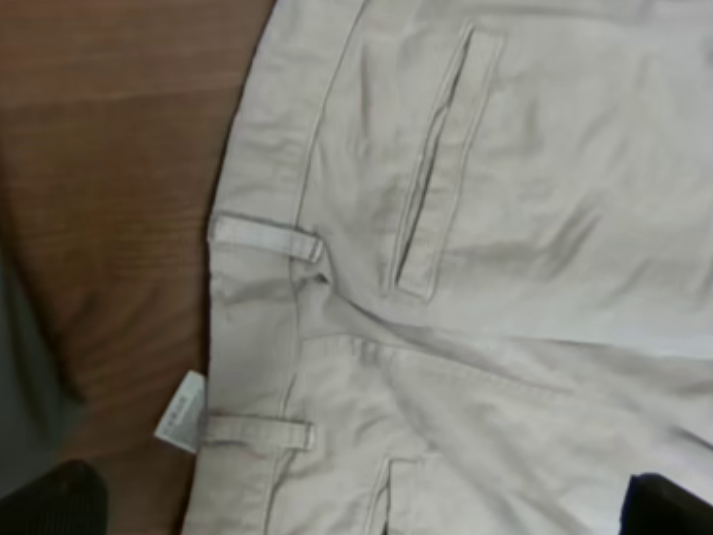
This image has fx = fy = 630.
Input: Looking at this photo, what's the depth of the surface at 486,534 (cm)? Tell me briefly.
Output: About 34.7 centimeters.
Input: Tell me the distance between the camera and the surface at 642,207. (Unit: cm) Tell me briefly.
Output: It's roughly 34.6 centimeters from the lens.
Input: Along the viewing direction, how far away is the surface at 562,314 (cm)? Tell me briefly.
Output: The depth is 34.4 centimeters.
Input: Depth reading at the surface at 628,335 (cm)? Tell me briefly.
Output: Roughly 35.1 centimeters from the viewpoint.
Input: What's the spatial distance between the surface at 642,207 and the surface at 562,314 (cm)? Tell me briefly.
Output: I get 7.4 centimeters.
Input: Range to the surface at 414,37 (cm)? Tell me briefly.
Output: Close to 32.1 centimeters.
